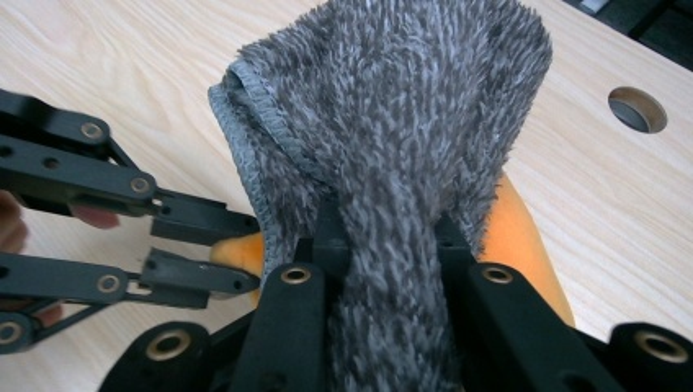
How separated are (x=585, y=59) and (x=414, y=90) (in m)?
0.334

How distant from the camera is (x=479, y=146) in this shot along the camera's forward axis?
0.082m

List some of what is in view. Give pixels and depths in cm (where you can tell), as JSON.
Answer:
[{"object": "orange ball", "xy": [515, 237]}, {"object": "grey fuzzy cloth", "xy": [393, 98], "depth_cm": 8.0}]

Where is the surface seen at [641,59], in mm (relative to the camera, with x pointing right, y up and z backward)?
(280, 129, -334)

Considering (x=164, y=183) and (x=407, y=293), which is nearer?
(x=407, y=293)

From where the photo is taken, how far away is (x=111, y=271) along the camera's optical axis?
10.1 centimetres

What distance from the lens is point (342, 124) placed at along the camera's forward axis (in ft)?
0.276

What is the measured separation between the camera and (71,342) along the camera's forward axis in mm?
184

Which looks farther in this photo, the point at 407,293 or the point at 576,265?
the point at 576,265

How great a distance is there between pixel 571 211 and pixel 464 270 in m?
0.226

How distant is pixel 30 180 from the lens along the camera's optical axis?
0.331 feet

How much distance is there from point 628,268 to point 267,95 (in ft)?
0.871

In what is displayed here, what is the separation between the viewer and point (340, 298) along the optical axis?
0.071 meters

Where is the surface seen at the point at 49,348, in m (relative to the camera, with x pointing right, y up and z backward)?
(-0.153, -0.079, -0.182)

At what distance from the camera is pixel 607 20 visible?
4.510ft

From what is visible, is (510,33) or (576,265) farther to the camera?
(576,265)

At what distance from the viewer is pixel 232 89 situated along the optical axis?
0.321 feet

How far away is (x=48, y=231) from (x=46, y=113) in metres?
0.141
